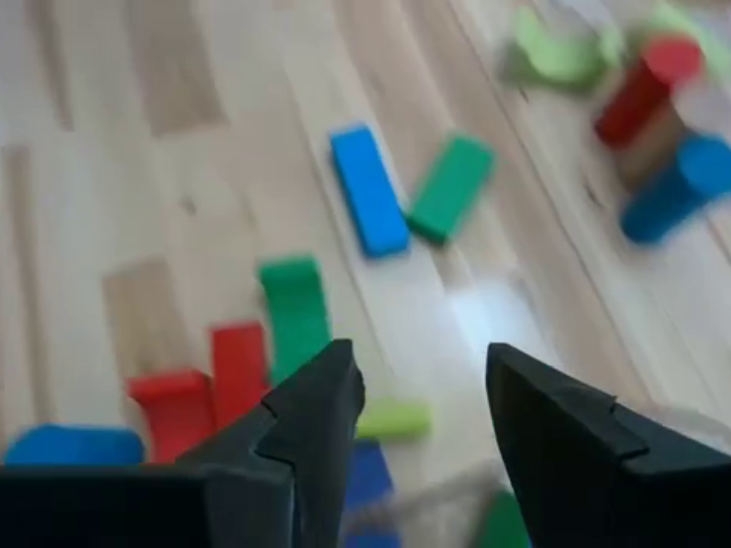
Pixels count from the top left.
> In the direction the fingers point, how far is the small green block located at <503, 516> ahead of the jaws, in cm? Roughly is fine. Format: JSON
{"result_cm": 8}
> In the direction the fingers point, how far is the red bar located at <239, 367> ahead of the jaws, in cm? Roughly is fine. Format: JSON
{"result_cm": 11}
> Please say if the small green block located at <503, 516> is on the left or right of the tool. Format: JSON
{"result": "right"}
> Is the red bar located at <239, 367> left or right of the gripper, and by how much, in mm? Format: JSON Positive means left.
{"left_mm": 78}
